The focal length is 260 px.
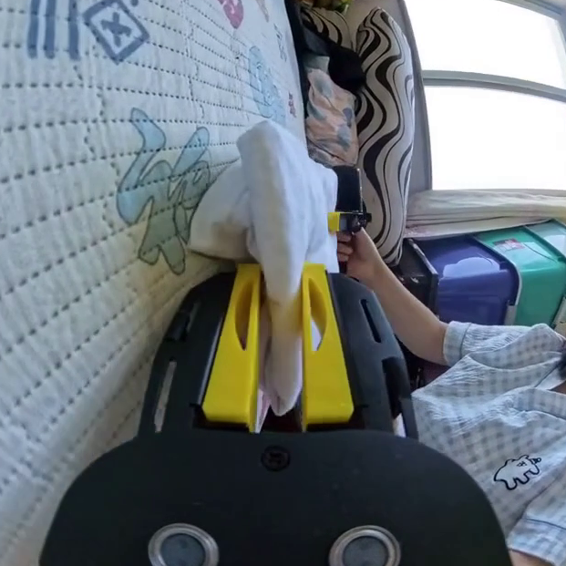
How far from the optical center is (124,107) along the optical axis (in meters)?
0.065

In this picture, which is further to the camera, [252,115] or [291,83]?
[291,83]

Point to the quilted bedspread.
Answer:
(24, 176)

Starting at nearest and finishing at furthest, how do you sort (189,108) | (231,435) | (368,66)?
(231,435) < (189,108) < (368,66)

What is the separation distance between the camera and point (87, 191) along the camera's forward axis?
0.058 metres

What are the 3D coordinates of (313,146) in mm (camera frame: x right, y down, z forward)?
(69, -300, 512)

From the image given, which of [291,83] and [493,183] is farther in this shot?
[493,183]

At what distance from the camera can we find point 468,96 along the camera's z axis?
0.917 meters

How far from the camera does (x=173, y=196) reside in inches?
3.89

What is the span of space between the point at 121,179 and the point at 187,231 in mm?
42

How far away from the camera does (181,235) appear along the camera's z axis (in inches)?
4.18

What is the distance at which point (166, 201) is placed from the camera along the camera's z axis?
3.72 inches

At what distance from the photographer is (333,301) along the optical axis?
9.6 centimetres

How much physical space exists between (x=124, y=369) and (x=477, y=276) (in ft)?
2.991

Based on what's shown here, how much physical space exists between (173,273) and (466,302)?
2.886ft

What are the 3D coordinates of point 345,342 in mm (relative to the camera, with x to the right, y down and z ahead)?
(20, 19, 81)

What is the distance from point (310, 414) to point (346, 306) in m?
0.043

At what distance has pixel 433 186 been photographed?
3.321ft
